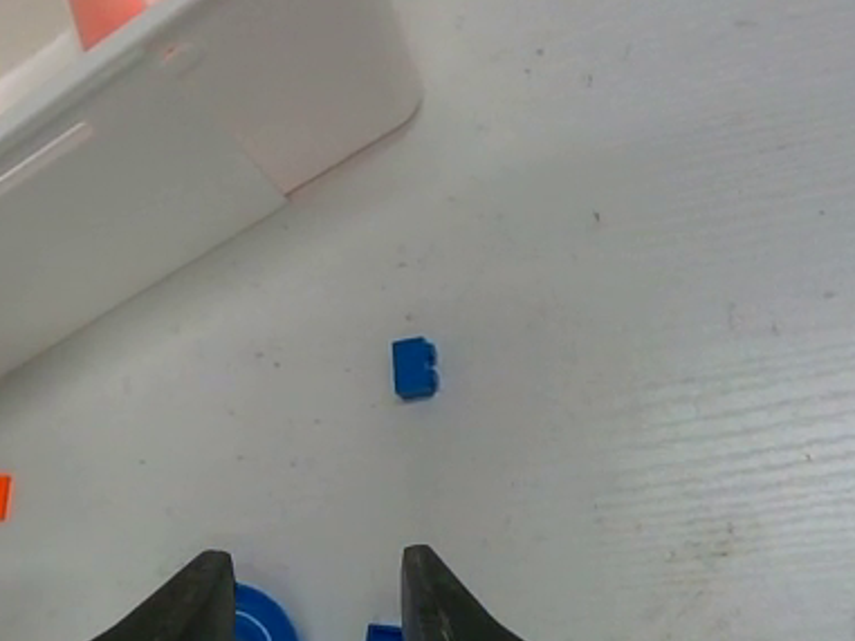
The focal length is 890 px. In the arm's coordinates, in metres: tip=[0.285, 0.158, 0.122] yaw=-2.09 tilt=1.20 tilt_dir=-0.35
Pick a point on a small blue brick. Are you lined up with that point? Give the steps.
Small blue brick: pixel (416, 355)
Where the gripper would land, going straight down: (485, 622)
Gap right in the picture ≈ -0.013 m
Gap up in the picture ≈ 0.075 m
Picture right, in the arm's axes = (cos(yaw), sin(yaw)) = (cos(-2.09), sin(-2.09)) = (-0.496, -0.868)
Picture up, in the arm's axes = (-sin(yaw), cos(yaw)) = (0.868, -0.496)
Move = gap right * picture right + gap up * picture up = -0.013 * (-0.496, -0.868) + 0.075 * (0.868, -0.496) = (0.072, -0.026) m
Goal = tip + move = (0.285, 0.158) + (0.072, -0.026) = (0.357, 0.132) m
Length of the move = sqrt(0.072^2 + (-0.026)^2) = 0.077 m
Lined up (within 0.02 m)? 0.077 >= 0.02, so no
